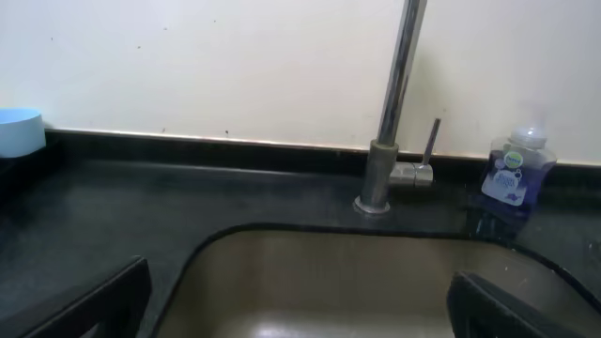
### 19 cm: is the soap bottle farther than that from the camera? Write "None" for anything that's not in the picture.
yep

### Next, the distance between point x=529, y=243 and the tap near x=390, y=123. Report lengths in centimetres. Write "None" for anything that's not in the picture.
about 23.6 cm

